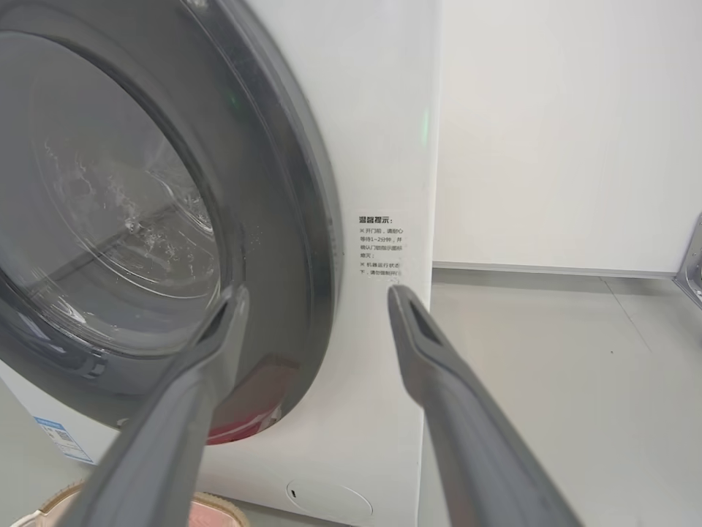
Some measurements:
Figure out whether the door at (282, 219) or point (463, 181) is nearer the camera.
The door at (282, 219).
Is point (142, 305) more in the foreground than point (605, 286)?
Yes.
Give me the depth of point (278, 348). Answer in millimeters. No need to be exact. Don't use digits.
Two hundred forty millimetres.
Between point (121, 381) and point (650, 279), which is at greater depth?
Point (650, 279).
Is the camera more than 70 millimetres away from point (398, 83)?
Yes.
Taking depth into account, what's the distance between point (398, 83) and point (650, 279) (millimeters)? No need to be exact. Don't use digits.
Nine hundred ninety-two millimetres.
What is the direct line distance between point (142, 305) and point (463, 181) (millimeters)? No need to be exact. Don't use digits.
Six hundred forty millimetres.
Please compute the straight-line distance between the door at (282, 219) and point (278, 348). Answer in millimeters. No need to be exact. Don't use digits.
Ninety-six millimetres.
